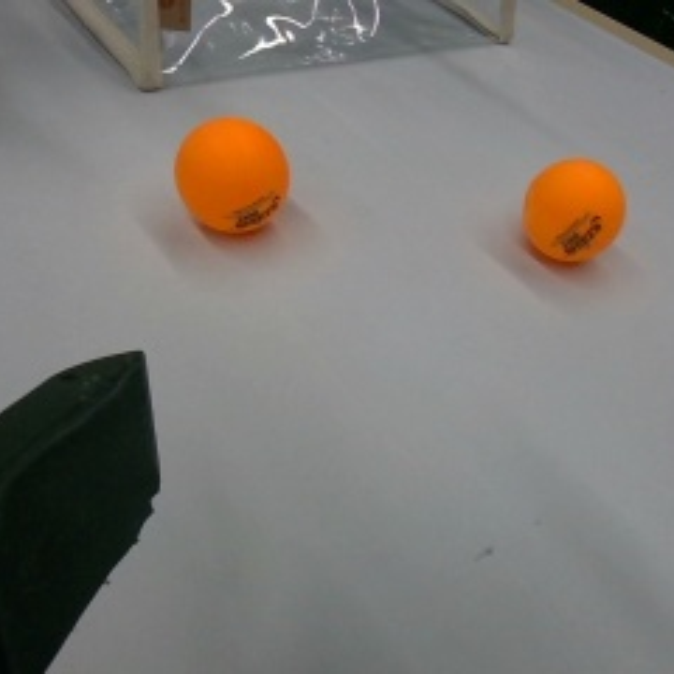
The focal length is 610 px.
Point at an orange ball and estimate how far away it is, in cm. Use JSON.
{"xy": [231, 158], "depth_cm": 20.5}
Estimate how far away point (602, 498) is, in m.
0.18
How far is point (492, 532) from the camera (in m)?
0.17
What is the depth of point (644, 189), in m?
0.31
